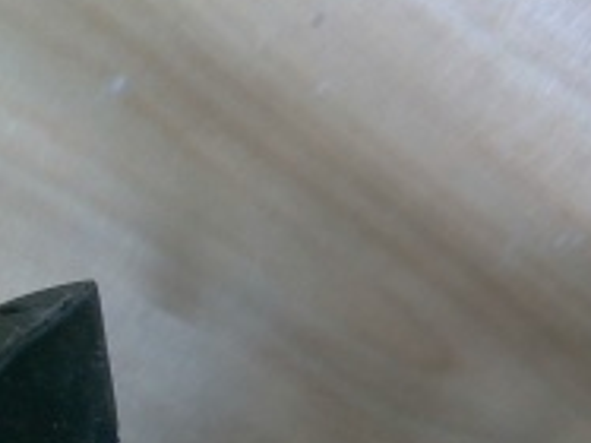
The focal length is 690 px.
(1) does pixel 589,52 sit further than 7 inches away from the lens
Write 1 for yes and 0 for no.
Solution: 0
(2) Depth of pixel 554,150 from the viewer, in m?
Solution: Approximately 0.094 metres.
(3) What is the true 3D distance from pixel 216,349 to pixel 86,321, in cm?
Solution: Approximately 3.2 centimetres.
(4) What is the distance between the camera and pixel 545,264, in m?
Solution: Approximately 0.097 metres.
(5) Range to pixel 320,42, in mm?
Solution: Approximately 95 millimetres.
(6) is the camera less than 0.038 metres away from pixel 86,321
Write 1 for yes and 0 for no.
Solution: 0
